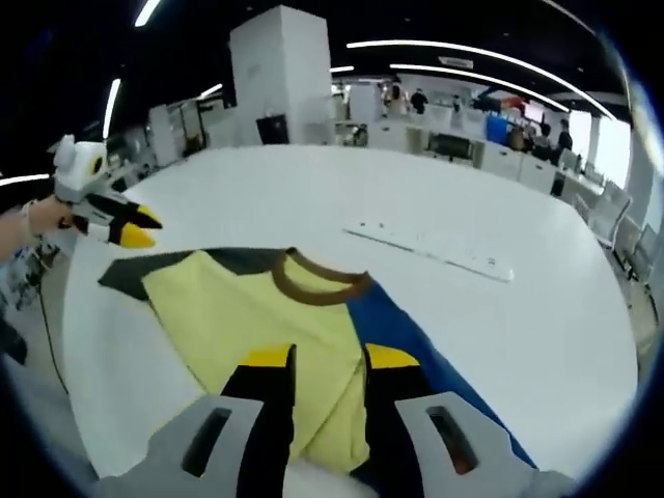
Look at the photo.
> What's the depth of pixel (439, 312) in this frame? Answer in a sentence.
The camera sees pixel (439, 312) at a depth of 22.4 cm.
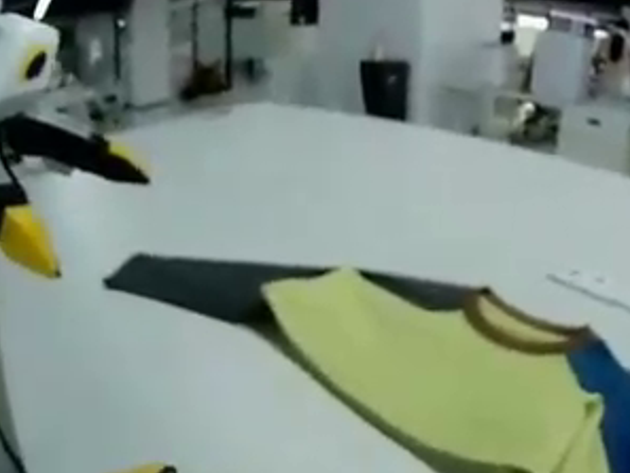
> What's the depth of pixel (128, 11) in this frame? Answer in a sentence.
The camera sees pixel (128, 11) at a depth of 616.5 cm.
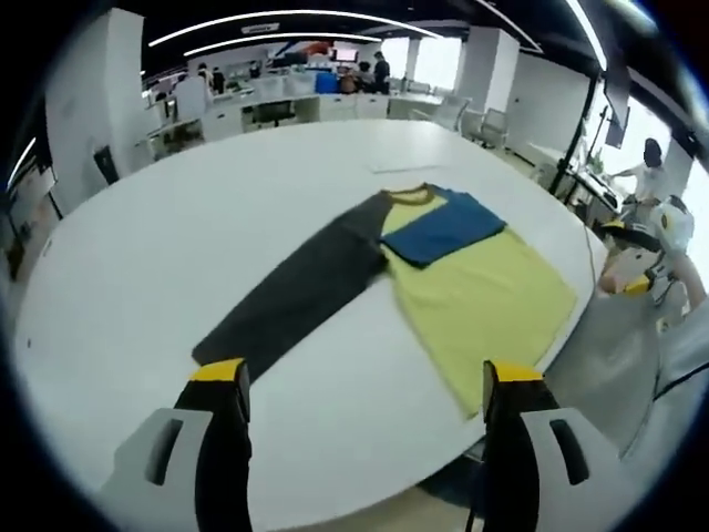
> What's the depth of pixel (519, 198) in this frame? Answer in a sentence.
The camera sees pixel (519, 198) at a depth of 60.8 cm.
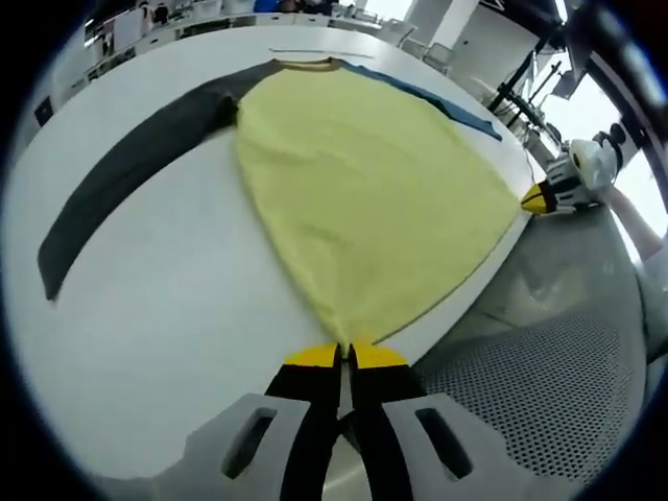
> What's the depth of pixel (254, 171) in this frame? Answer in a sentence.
The camera sees pixel (254, 171) at a depth of 15.7 cm.
